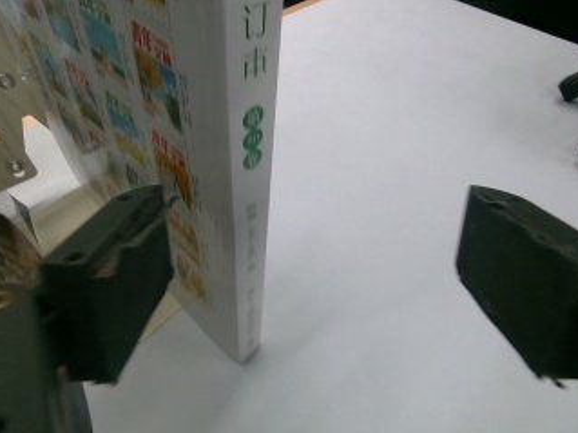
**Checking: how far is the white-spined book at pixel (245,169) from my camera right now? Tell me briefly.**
12.0 cm, roughly.

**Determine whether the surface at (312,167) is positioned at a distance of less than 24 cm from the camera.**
No

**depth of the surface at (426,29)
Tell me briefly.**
It's 48.2 cm away.

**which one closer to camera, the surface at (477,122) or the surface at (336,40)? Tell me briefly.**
The surface at (477,122), it seems.

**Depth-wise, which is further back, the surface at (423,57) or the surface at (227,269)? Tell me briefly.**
Farther: the surface at (423,57)

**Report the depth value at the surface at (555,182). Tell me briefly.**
Somewhere near 32.2 cm.

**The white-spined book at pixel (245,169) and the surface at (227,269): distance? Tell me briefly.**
It comes to 5.1 cm.

